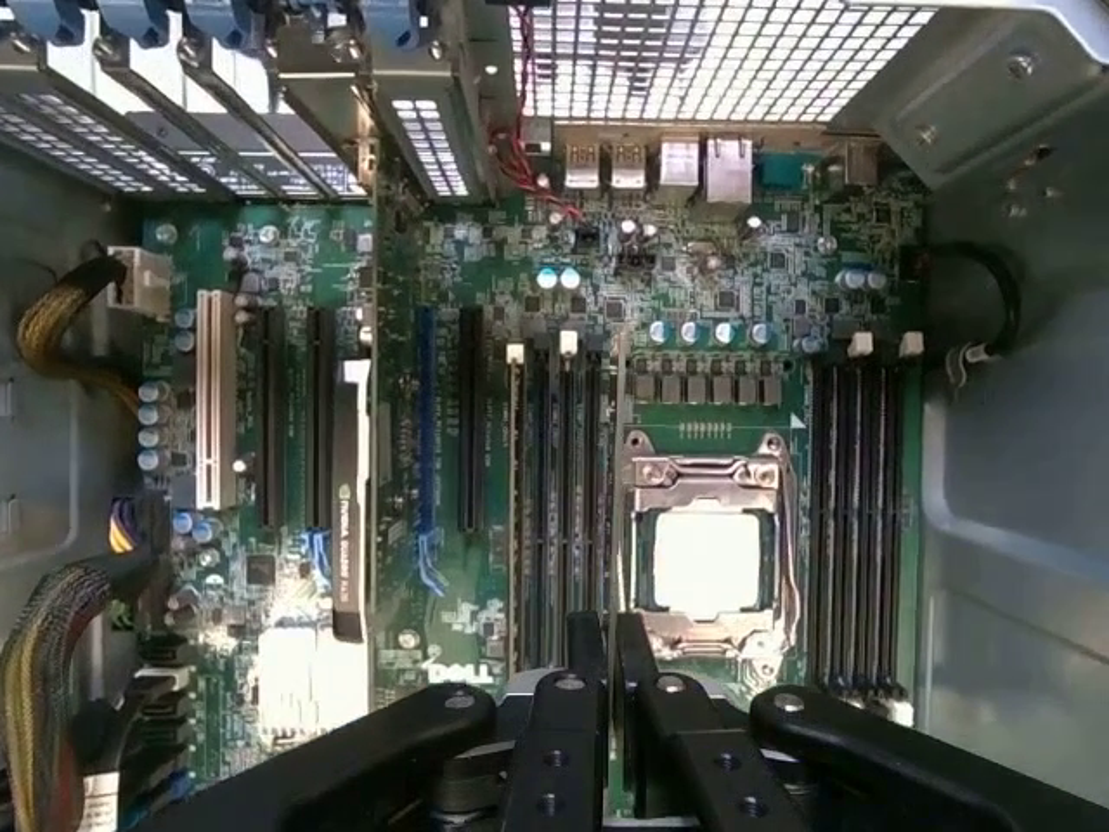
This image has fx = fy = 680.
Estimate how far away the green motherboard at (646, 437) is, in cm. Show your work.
Physical size ≈ 30.7 cm
Endpoints: (172, 497), (918, 403)
Apparent size = √((918 - 172)² + (497 - 403)²) = 752 px
Distance = focal length · physical size / apparent size = 680 · 30.7 / 752 = 27.8 cm
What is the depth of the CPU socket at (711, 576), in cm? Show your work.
Physical size ≈ 8.2 cm
Endpoints: (711, 456), (711, 657)
Apparent size = 657 - 456 = 201 px
Distance = focal length · physical size / apparent size = 680 · 8.2 / 201 = 27.7 cm
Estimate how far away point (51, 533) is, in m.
0.238
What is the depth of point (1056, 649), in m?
0.211
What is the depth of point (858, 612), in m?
0.280
